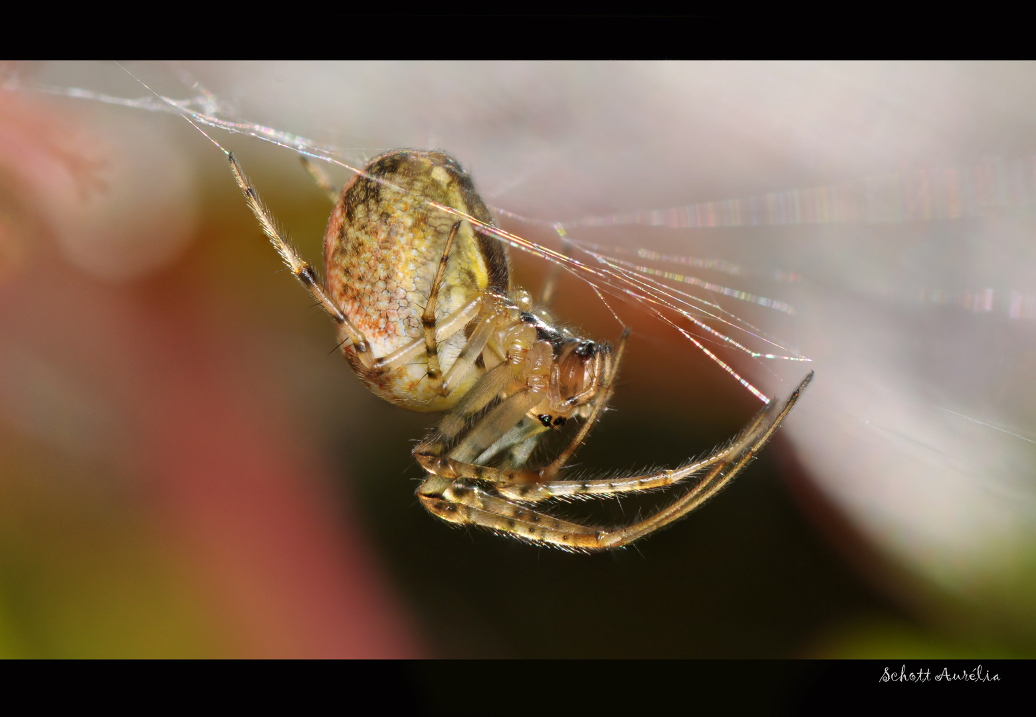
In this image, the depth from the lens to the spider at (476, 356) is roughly 1.3 centimetres.
